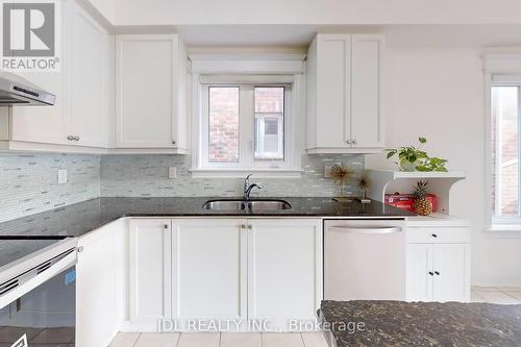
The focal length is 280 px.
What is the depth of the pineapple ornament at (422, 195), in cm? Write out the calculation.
Endpoints: (422, 180), (422, 215)
Actual span ≈ 30.0 cm
Apparent span = 215 - 180 = 35 px
Depth = focal length × actual span / apparent span = 280 × 30.0 / 35 = 240.0 cm
